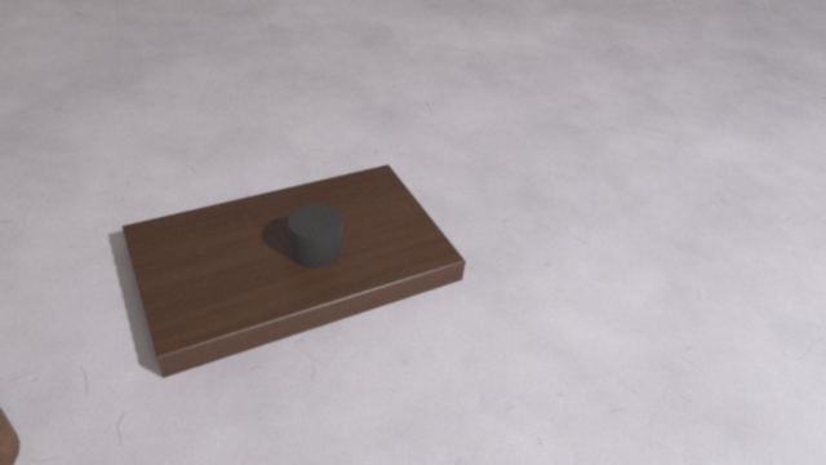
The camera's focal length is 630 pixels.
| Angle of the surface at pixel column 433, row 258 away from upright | 90° |
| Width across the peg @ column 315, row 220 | 2.1 centimetres |
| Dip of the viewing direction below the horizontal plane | 41° |
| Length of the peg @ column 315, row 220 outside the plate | 1.6 centimetres |
